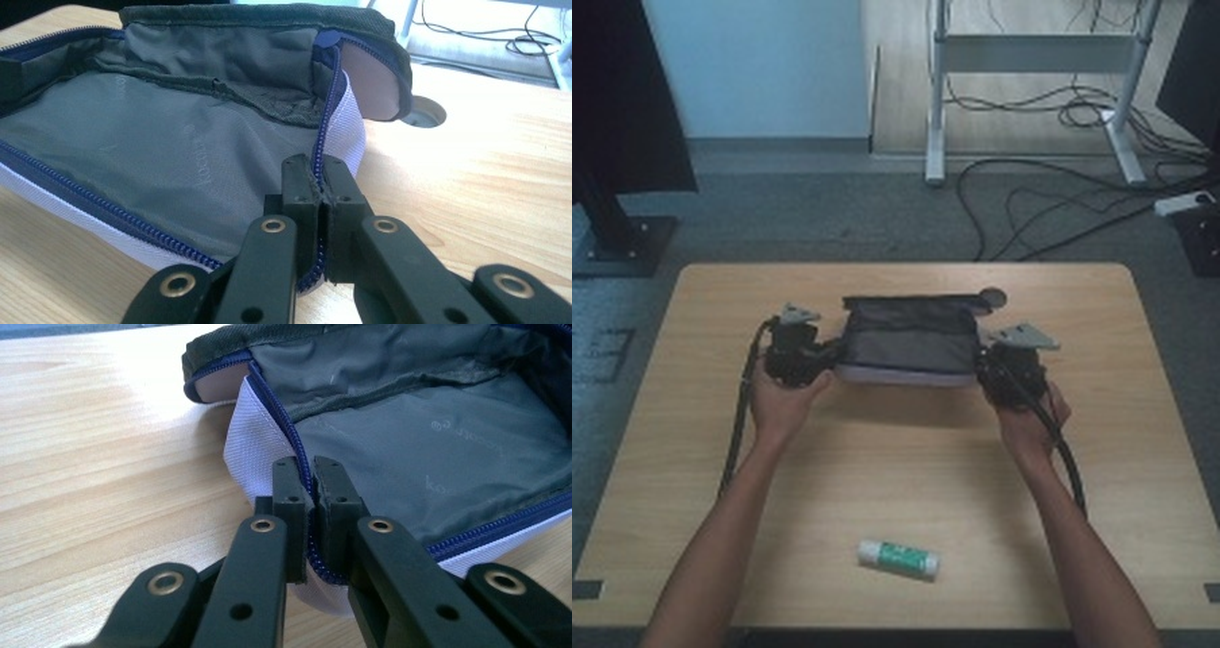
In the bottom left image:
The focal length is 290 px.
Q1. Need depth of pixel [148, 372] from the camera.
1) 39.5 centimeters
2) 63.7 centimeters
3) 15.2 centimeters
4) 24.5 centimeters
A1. 4

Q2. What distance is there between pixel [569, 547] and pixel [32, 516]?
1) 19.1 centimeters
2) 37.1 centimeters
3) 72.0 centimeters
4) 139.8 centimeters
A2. 2

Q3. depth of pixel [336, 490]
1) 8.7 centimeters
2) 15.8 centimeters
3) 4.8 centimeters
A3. 1

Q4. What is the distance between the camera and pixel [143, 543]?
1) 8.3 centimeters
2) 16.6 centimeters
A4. 2

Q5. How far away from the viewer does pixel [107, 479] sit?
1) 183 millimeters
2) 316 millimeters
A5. 1

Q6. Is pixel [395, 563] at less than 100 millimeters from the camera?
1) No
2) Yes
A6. 2

